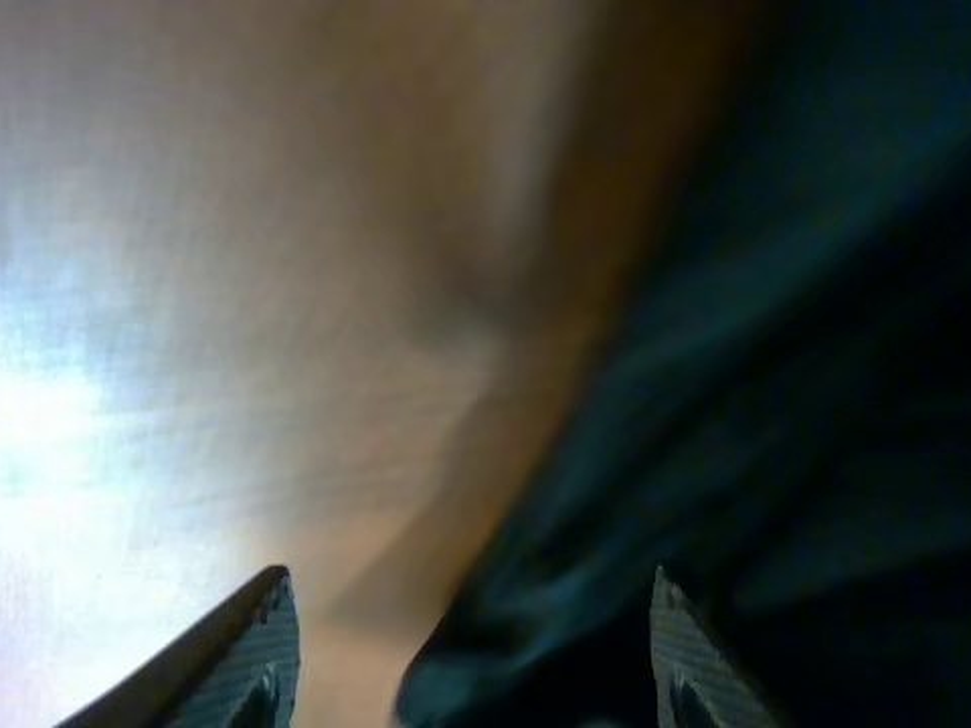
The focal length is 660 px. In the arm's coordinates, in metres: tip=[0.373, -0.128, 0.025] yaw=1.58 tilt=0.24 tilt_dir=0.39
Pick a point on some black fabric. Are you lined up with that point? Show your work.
Black fabric: at (848, 423)
Going straight down, the gripper lands at: (459, 433)
Error right in the image ≈ 0.073 m
Error up in the image ≈ 0.001 m
Image right, in the arm's axes = (cos(yaw), sin(yaw)) = (cos(1.58), sin(1.58)) = (-0.009, 1.000)
Image up, in the arm's axes = (-sin(yaw), cos(yaw)) = (-1.000, -0.009)
Move = error right × image right + error up × image up = 0.073 × (-0.009, 1.000) + 0.001 × (-1.000, -0.009) = (-0.002, 0.073) m
Target = tip + move = (0.373, -0.128) + (-0.002, 0.073) = (0.371, -0.055) m
Length of the move = √((-0.002)² + 0.073²) = 0.073 m
Lined up (within 0.02 m)? 0.073 ≥ 0.02, so no
